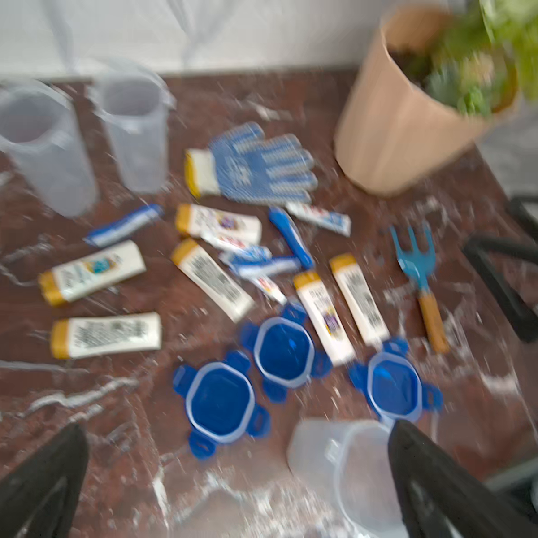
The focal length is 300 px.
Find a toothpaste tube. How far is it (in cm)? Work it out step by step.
Pixel: (114, 232)
Opposite edges: (89, 243), (162, 209)
Apparent size = √((162 - 89)² + (243 - 209)²) = 81 px
Physical size ≈ 10.8 cm
Distance = focal length × physical size / apparent size = 300 × 10.8 / 81 = 40.0 cm
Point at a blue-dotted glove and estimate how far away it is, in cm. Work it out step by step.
Pixel: (248, 169)
Opposite edges: (185, 163), (313, 163)
Apparent size = 313 - 185 = 128 px
Physical size ≈ 22.4 cm
Distance = focal length × physical size / apparent size = 300 × 22.4 / 128 = 52.5 cm
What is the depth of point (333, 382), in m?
0.409
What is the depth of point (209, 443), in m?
0.353
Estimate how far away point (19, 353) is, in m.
0.356
